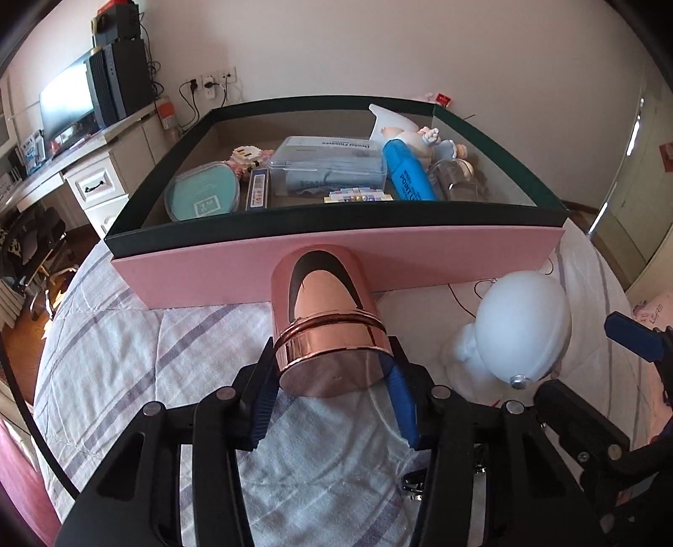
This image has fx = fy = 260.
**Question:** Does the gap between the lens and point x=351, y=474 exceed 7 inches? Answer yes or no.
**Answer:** No

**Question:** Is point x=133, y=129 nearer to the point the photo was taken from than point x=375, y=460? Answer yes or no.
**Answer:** No

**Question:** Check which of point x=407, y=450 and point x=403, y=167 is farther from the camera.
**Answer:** Point x=403, y=167

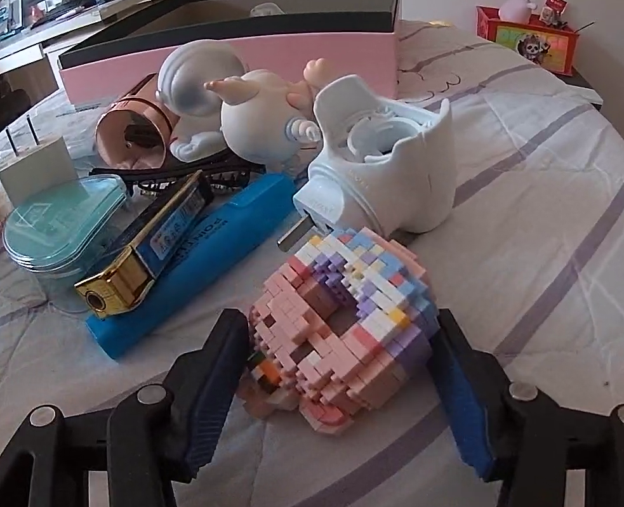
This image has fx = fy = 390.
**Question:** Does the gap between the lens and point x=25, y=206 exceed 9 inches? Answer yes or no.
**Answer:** No

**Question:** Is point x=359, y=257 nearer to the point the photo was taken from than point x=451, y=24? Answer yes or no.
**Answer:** Yes

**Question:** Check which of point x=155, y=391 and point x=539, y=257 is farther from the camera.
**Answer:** Point x=539, y=257

